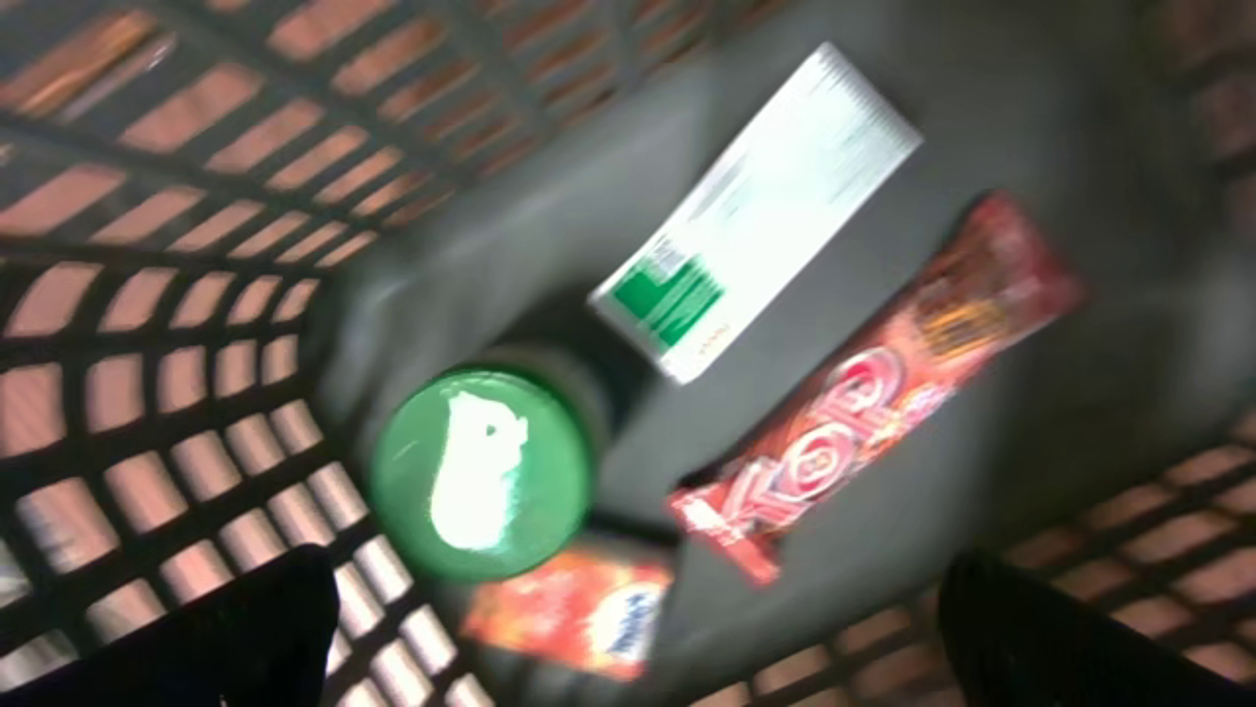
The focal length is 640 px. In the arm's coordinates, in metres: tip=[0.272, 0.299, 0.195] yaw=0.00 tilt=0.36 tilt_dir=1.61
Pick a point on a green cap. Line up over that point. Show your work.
Green cap: pixel (481, 474)
Going straight down, the gripper lands at: (636, 393)
Offset right in the image ≈ -0.044 m
Offset up in the image ≈ -0.010 m
Image right, in the arm's axes = (cos(yaw), sin(yaw)) = (cos(0.00), sin(0.00)) = (1.000, 0.000)
Image up, in the arm's axes = (-sin(yaw), cos(yaw)) = (0.000, 1.000)
Move = offset right · image right + offset up · image up = -0.044 · (1.000, 0.000) + (-0.010) · (0.000, 1.000) = (-0.044, -0.010) m
New position = tip + move = (0.272, 0.299) + (-0.044, -0.010) = (0.228, 0.289) m
Length of the move = √((-0.044)² + (-0.010)²) = 0.045 m
Lined up to begin with (within 0.02 m)? 0.045 ≥ 0.02, so no
